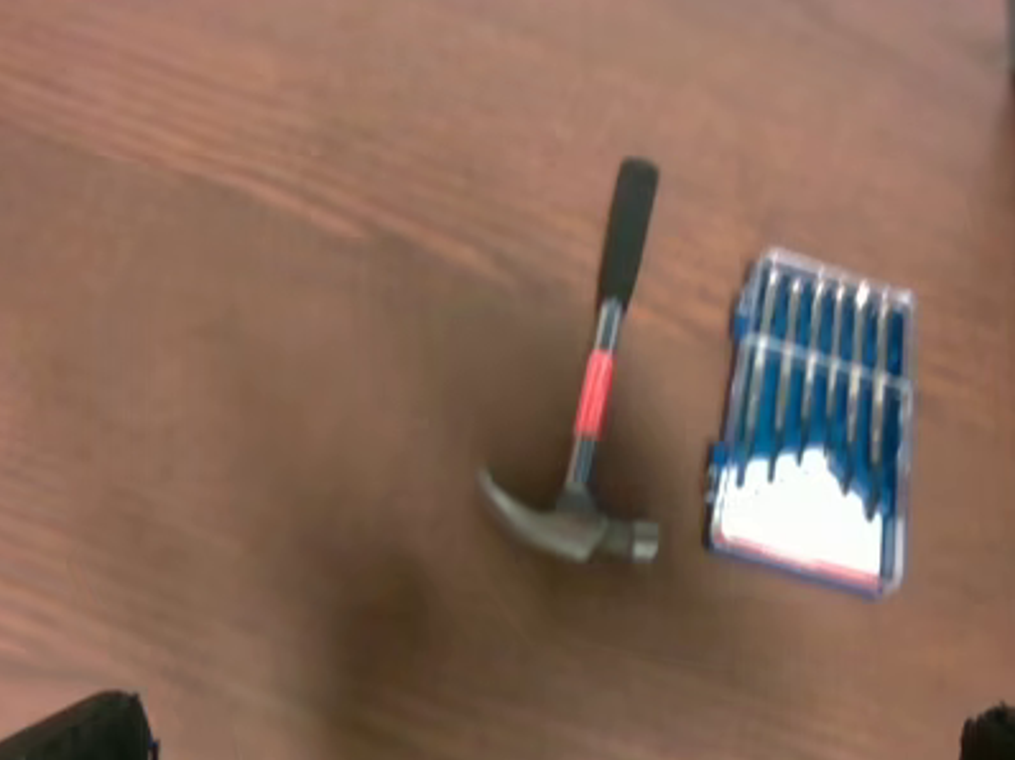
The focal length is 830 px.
Measured across, the bit case comes to 7.2 centimetres.
A straight line from the bit case at (814, 450) to the hammer at (569, 529) would be 10.4 centimetres long.
